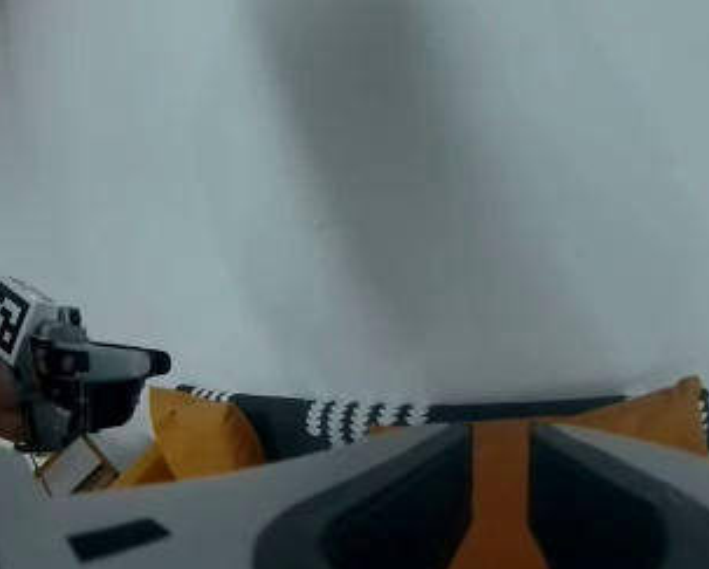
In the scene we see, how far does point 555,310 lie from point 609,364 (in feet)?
0.405

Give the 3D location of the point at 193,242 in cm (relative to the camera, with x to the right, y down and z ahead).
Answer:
(-34.7, -8.3, 79.1)

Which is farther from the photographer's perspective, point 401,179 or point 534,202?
point 401,179

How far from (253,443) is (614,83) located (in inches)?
38.52

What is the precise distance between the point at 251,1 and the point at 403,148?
326 millimetres

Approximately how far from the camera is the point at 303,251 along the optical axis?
0.614 metres

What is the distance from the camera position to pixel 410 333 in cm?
57.7

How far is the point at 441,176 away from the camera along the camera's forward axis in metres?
0.417

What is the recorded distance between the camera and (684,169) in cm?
24.6

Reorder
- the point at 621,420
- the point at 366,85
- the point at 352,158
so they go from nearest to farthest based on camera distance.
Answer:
the point at 621,420 < the point at 366,85 < the point at 352,158

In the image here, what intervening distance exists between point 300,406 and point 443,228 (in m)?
0.582

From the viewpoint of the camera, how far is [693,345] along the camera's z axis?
323 millimetres

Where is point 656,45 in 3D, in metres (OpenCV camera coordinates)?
(0.270, -0.239, 0.210)

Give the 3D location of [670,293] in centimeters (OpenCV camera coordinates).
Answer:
(37.5, 2.0, 31.4)

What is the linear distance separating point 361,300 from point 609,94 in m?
0.466

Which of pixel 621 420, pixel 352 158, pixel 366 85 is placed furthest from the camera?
pixel 352 158

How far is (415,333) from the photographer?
0.571 m

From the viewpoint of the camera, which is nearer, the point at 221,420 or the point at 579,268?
the point at 579,268

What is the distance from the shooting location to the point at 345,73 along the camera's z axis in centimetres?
42.4

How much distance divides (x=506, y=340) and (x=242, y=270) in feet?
1.693

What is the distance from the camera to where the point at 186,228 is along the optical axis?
30.81 inches

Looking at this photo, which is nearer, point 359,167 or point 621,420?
point 621,420

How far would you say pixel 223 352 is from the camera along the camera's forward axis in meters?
0.956
